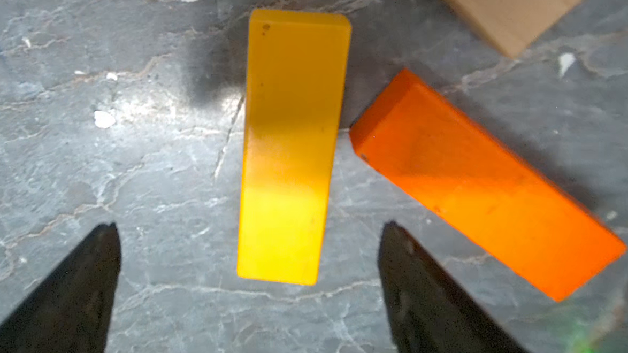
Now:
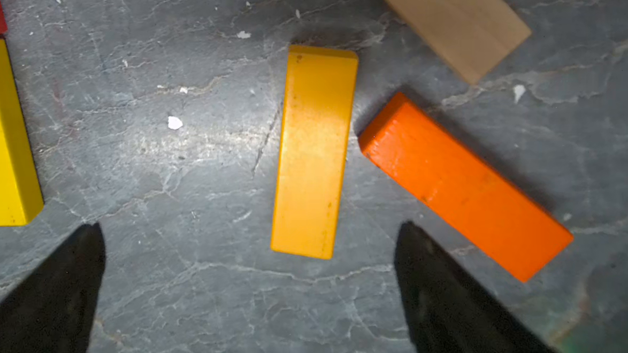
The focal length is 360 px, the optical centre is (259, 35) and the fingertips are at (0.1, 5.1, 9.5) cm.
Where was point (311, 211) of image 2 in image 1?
[289, 224]
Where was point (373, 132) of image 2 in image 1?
[369, 123]
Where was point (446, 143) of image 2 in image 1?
[465, 132]
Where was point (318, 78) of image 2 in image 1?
[294, 54]
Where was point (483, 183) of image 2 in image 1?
[516, 185]
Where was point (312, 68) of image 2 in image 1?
[285, 41]
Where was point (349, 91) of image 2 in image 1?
[338, 69]
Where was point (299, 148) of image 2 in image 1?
[270, 147]
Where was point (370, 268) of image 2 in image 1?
[364, 283]
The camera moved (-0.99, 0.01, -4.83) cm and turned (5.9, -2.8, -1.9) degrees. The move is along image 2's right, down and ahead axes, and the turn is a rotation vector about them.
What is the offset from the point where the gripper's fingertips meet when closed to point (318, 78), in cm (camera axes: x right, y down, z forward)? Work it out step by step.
In image 1: (294, 54)
Lens distortion: small, but non-square pixels can throw off triangulation
Estimated depth ≈ 15.2 cm
Right of the camera = (x − centre x) × depth / focal length = (318 − 259) × 15.2 / 360 = 2.5 cm
Down from the camera = (y − centre y) × depth / focal length = (78 − 35) × 15.2 / 360 = 1.8 cm
Offset = (right, down, depth) − fingertips = (2.5, 1.8, 15.2) − (0.1, 5.1, 9.5) = (2.4, -3.3, 5.7) cm
Between the fingers? no
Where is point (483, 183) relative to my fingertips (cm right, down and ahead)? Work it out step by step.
In image 1: (516, 185)
Lens distortion: small
With the camera's turn undone = (516, 185) rotated by (-5.9, 2.8, 1.9) degrees = (552, 247)
Parallax in x = 552 − 483 = 69 px
Pixels from centre = 552 − 259 = 293 px
Depth = (focal length × move right − pixels from centre × move ahead) / parallax = (360 × (-0.99) − 293 × (-4.83)) / 69 = (-356.4 − (-1415.19)) / 69 = 1058.79 / 69 = 15.3 cm
Right of the camera ≈ 9.5 cm
Down from the camera ≈ 5.9 cm
Offset = (right, down, depth) − fingertips = (9.5, 5.9, 15.3) − (0.1, 5.1, 9.5) = (9.4, 0.8, 5.8) cm
Between the fingers? no
